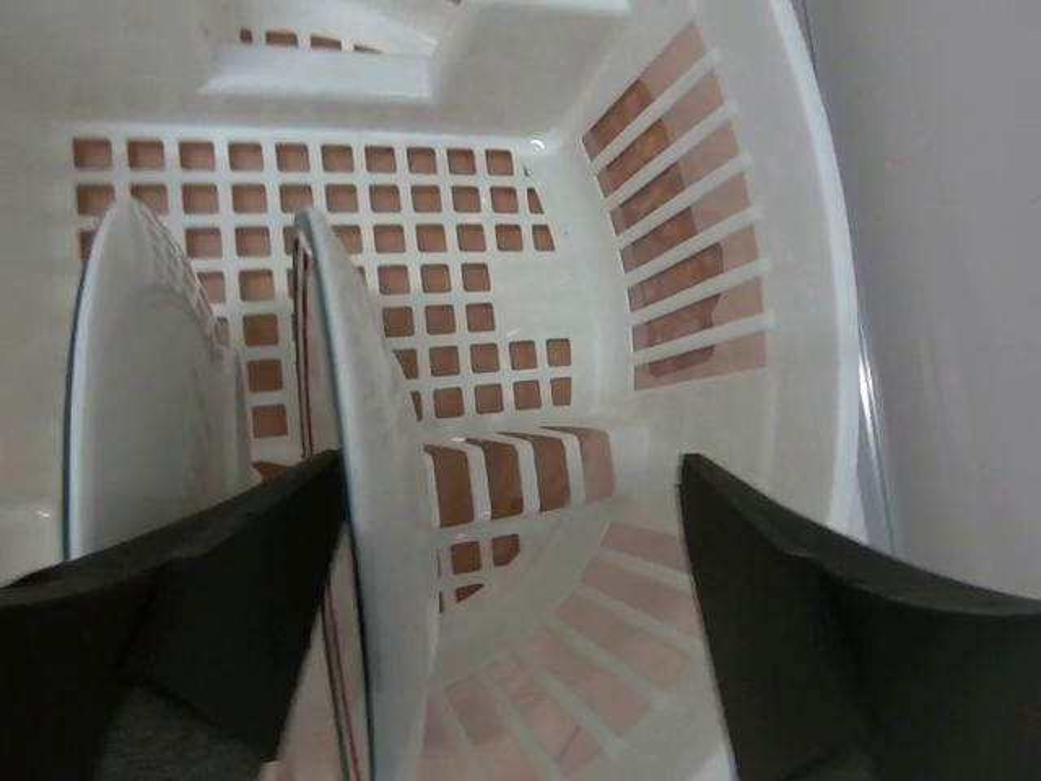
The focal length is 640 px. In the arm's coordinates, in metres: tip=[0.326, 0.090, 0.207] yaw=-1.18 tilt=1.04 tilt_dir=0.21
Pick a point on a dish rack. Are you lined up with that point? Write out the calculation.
Dish rack: pixel (579, 196)
Where the gripper would land if it went straight down: (431, 471)
Error right in the picture ≈ 0.083 m
Error up in the picture ≈ 0.153 m
Picture right, in the arm's axes = (cos(yaw), sin(yaw)) = (cos(-1.18), sin(-1.18)) = (0.381, -0.925)
Picture up, in the arm's axes = (-sin(yaw), cos(yaw)) = (0.925, 0.381)
Move = error right × picture right + error up × picture up = 0.083 × (0.381, -0.925) + 0.153 × (0.925, 0.381) = (0.173, -0.018) m
New position = tip + move = (0.326, 0.090) + (0.173, -0.018) = (0.499, 0.072) m
Distance to move = √(0.173² + (-0.018)²) = 0.174 m
Lined up (within 0.02 m)? 0.174 ≥ 0.02, so no
